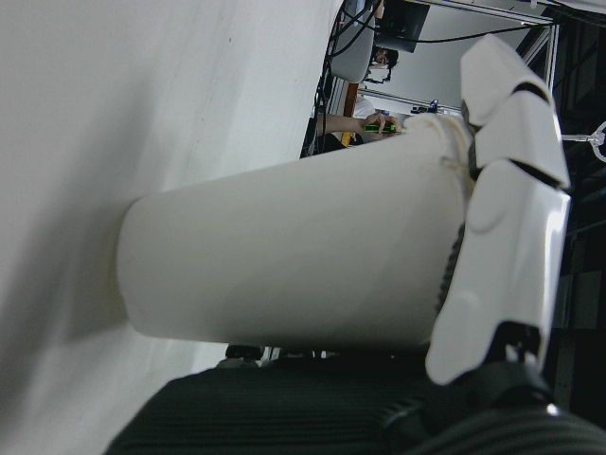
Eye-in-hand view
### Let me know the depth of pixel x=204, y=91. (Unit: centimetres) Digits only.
21.4

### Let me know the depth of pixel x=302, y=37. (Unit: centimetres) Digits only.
46.0

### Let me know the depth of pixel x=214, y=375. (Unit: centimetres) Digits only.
10.8

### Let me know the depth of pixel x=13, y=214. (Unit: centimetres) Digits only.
10.6

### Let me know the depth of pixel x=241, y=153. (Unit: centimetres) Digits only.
31.1

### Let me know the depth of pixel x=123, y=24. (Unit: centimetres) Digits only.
13.4

